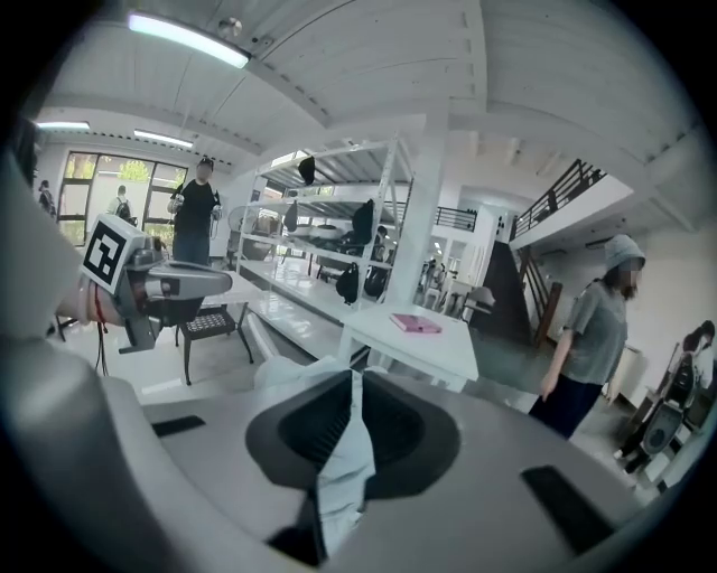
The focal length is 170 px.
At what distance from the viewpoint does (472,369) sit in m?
0.528

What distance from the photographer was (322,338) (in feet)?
5.258

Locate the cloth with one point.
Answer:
(338, 453)

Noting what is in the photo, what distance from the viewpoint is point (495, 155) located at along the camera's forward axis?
13.342ft

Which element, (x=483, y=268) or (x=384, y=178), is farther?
(x=483, y=268)

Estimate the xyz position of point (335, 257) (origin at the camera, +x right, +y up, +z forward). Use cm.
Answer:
(-19.0, 21.2, 122.1)

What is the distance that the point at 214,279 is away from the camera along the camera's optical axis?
17.8 cm

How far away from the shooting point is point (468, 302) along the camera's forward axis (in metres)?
2.785

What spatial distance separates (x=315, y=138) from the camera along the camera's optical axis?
2003 mm

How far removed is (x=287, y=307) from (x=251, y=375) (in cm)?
106.7

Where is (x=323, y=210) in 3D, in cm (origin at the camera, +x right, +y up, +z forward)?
(-39.9, 79.6, 165.8)

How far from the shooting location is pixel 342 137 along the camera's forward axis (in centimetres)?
185.7

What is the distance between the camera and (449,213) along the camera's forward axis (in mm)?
5789

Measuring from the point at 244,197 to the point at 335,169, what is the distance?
14.631 feet

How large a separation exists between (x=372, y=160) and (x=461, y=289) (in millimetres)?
2655

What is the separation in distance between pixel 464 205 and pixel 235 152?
733.0 centimetres

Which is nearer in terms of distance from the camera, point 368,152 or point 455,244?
point 368,152

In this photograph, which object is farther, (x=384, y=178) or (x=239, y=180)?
(x=239, y=180)
